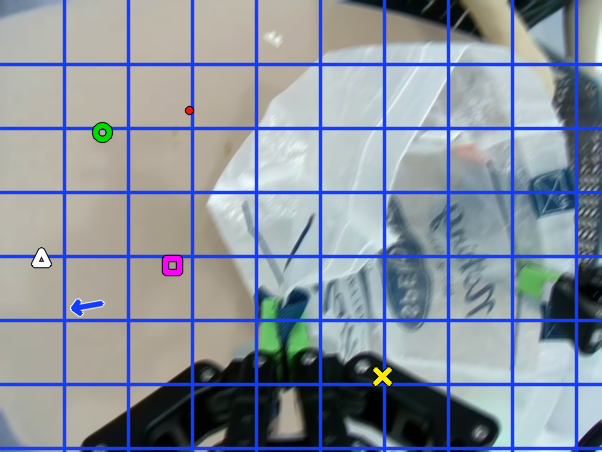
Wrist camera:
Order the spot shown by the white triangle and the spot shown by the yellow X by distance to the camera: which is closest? spot shown by the yellow X
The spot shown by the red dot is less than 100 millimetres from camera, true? No
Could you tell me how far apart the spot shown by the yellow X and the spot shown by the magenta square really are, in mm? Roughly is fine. 296
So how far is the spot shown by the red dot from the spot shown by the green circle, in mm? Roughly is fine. 97
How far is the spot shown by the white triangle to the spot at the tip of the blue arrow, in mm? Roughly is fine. 68
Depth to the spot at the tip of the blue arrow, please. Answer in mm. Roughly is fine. 314
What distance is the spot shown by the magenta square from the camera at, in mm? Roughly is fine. 343
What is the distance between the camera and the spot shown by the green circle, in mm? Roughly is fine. 298
